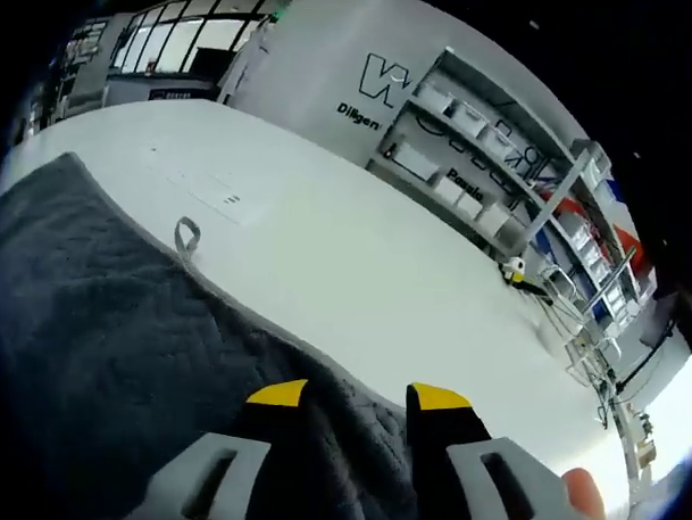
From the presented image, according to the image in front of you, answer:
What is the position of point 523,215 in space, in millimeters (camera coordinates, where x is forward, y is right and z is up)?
(2090, 1935, 525)

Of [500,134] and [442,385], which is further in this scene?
[500,134]

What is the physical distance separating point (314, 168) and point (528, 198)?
99.50 inches

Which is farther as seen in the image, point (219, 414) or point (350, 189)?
point (350, 189)

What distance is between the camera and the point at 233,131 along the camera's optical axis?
490 mm

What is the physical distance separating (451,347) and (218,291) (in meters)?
0.252

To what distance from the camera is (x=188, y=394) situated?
0.096 m

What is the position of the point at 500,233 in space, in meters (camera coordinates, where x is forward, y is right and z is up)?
(2.116, 1.593, 0.296)

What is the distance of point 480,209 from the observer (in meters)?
1.954

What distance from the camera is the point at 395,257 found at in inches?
14.19

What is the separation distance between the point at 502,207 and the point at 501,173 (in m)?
0.465

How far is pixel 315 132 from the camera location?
7.403ft

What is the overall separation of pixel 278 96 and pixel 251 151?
2.271 metres

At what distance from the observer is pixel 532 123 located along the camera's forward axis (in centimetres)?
135.2

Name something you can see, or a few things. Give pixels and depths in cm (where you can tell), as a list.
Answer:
- towel (101,332)
- counter (351,253): 30.5 cm

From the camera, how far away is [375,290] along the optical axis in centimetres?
26.8

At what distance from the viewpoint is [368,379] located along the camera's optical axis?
0.558 feet

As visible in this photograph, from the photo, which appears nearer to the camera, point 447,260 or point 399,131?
point 447,260
